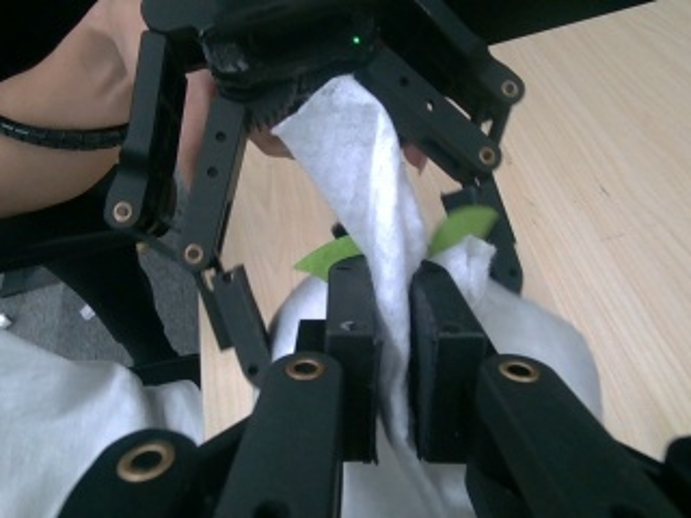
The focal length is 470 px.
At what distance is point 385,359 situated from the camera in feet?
0.288

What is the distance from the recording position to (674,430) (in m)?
0.282

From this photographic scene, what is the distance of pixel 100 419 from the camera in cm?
38.6

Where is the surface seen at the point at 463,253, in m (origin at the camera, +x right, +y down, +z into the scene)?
(0.028, -0.001, 0.113)

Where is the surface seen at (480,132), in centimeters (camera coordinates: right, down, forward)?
(4.3, -4.0, 15.0)

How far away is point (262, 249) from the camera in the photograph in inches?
16.02

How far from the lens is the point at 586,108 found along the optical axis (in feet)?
1.437

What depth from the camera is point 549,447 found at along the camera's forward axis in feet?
0.174

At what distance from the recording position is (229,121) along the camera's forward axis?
0.139 metres

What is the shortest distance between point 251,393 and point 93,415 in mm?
156

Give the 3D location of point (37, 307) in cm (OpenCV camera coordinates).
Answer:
(-82.4, 13.0, 123.3)

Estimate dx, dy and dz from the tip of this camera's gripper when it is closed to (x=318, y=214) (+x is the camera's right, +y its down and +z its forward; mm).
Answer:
(-31, -46, 306)

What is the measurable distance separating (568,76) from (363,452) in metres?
0.494

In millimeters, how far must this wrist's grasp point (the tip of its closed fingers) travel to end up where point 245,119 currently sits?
67

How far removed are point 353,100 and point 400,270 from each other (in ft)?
0.111

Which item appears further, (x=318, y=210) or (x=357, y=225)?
(x=318, y=210)

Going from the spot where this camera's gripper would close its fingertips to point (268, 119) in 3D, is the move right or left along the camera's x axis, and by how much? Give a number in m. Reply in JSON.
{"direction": "left", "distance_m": 0.030}

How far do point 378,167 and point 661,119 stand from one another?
0.438m

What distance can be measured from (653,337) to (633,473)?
318 mm

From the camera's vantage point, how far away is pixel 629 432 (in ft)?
0.935

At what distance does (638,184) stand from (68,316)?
1278 mm

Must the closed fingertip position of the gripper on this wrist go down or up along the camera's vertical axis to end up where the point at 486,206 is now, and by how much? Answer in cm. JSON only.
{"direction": "up", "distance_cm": 2.3}

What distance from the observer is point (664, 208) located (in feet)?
1.205

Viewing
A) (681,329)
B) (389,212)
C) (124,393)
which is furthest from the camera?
(124,393)

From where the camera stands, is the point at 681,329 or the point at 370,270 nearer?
the point at 370,270

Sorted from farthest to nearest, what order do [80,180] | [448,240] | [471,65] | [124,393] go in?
[124,393]
[80,180]
[471,65]
[448,240]
